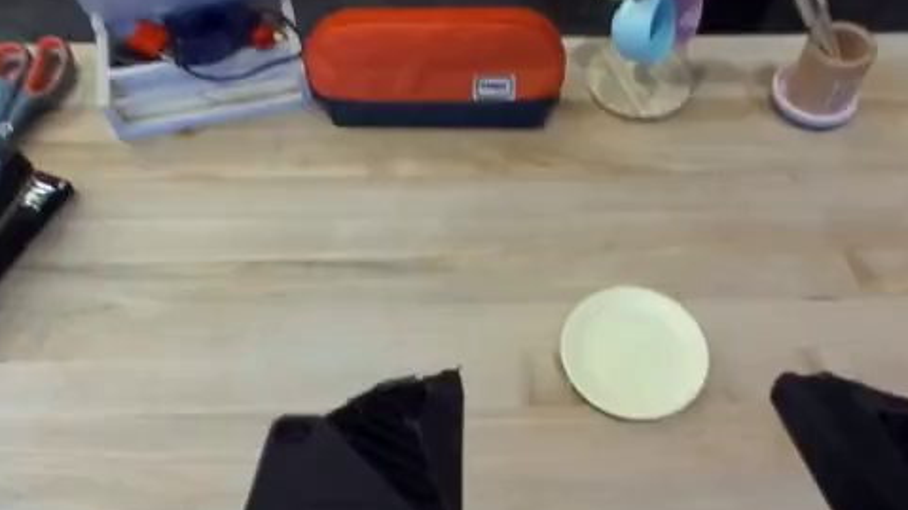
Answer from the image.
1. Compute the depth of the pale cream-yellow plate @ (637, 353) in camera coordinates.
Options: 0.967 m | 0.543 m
0.543 m
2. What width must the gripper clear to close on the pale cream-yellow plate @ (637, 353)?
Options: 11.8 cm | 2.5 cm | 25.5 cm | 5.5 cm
11.8 cm
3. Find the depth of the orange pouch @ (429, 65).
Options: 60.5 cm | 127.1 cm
60.5 cm
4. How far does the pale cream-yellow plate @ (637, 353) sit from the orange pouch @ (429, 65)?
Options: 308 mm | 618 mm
308 mm
